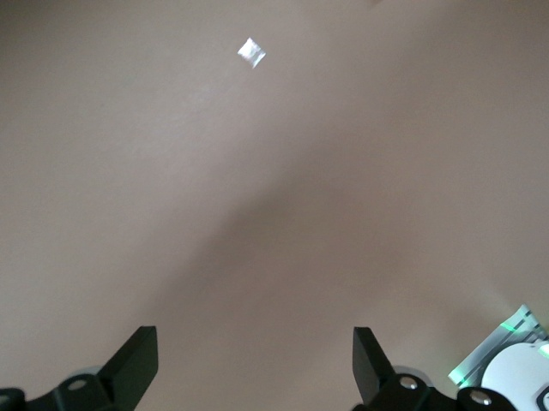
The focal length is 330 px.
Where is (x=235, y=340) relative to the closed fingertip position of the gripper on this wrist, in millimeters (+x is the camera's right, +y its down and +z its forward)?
(-54, 138, 340)

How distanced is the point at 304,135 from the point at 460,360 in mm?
498

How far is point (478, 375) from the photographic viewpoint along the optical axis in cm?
61.2

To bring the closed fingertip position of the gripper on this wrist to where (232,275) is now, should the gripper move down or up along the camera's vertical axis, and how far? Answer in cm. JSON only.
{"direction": "down", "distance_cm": 3.5}

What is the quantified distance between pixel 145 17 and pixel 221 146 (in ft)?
0.593

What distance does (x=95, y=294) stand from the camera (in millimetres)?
451

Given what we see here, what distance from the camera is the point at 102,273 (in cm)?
44.7

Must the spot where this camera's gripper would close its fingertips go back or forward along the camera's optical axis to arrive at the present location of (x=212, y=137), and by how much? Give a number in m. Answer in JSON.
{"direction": "forward", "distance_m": 0.282}

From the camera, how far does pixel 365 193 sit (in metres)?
0.506

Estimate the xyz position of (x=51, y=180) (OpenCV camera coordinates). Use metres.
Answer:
(-0.284, -0.036, 0.415)

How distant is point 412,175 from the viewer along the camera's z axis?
1.698 ft

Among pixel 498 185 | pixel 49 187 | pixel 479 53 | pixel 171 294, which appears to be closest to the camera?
pixel 49 187

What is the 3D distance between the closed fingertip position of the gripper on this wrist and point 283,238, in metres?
0.329

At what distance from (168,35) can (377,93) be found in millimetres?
296

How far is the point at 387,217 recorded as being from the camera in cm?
52.1

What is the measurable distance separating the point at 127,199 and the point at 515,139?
611mm

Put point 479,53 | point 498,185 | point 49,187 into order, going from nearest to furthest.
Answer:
point 49,187, point 479,53, point 498,185

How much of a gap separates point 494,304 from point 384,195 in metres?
0.307

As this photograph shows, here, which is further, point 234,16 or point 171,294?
point 171,294

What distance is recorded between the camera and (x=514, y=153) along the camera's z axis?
0.549 meters

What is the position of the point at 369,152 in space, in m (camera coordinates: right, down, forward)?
(0.137, -0.084, 0.496)

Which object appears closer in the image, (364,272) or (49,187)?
(49,187)

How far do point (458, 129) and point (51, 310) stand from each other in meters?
0.649

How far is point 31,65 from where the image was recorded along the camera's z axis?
0.390 m

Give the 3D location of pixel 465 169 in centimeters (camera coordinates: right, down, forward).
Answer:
(30.4, -6.3, 53.5)

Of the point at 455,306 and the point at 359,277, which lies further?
the point at 455,306

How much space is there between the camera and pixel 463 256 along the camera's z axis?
1.847 ft
